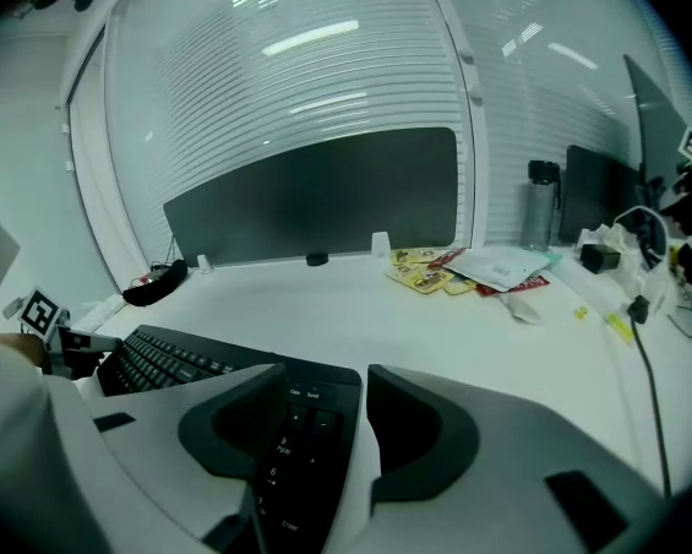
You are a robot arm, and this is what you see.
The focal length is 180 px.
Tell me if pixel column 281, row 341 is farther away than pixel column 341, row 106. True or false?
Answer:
False.
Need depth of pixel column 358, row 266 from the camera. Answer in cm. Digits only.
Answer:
37.6
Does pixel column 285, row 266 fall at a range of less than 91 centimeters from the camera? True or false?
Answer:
True.
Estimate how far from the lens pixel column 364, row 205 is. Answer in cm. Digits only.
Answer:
35.8
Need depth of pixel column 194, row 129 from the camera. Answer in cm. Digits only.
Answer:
32.0
